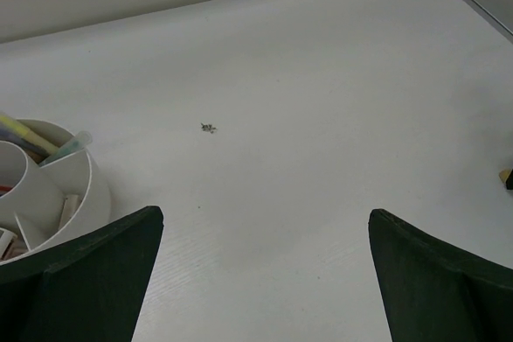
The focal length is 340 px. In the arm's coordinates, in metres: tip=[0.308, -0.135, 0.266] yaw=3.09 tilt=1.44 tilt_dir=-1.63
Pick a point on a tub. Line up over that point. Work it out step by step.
Tub: pixel (94, 198)
Spot straight below the gripper: (240, 315)
Error right in the picture ≈ -0.149 m
Error up in the picture ≈ 0.088 m
Picture right, in the arm's axes = (cos(yaw), sin(yaw)) = (cos(3.09), sin(3.09)) = (-0.999, 0.052)
Picture up, in the arm's axes = (-sin(yaw), cos(yaw)) = (-0.052, -0.999)
Move = error right × picture right + error up × picture up = -0.149 × (-0.999, 0.052) + 0.088 × (-0.052, -0.999) = (0.144, -0.096) m
New position = tip + move = (0.308, -0.135) + (0.144, -0.096) = (0.452, -0.231) m
Distance to move = √(0.144² + (-0.096)²) = 0.173 m
Lined up already (within 0.02 m)? 0.173 ≥ 0.02, so no
